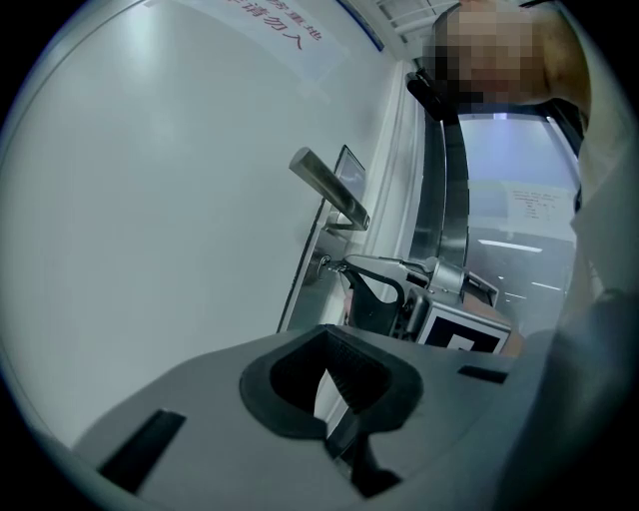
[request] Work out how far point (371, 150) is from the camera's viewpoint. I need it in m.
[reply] 0.276 m
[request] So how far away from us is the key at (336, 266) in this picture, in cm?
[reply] 21.2 cm
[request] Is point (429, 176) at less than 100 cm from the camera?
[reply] yes
